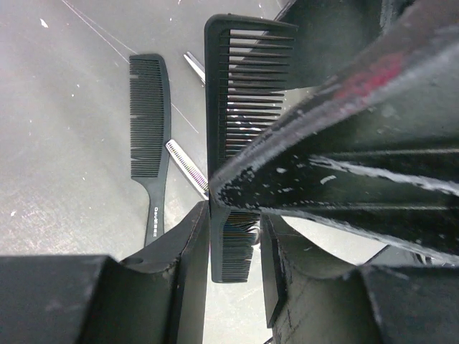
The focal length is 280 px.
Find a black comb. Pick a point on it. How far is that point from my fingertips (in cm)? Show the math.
Where the fingertips would meet: at (234, 208), depth ≈ 14.9 cm
Black comb: at (150, 93), depth ≈ 25.6 cm
Forward = object depth − fingertip depth = 25.6 − 14.9 = 10.7 cm
Right of the fingertips ≈ -7.6 cm
Down from the fingertips ≈ -9.2 cm
Distance = √(forward² + right² + down²) = √(10.7² + (-7.6)² + (-9.2)²) = 16.0 cm
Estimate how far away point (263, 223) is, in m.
0.110
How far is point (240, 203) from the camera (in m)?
0.087
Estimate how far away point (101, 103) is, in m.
0.246
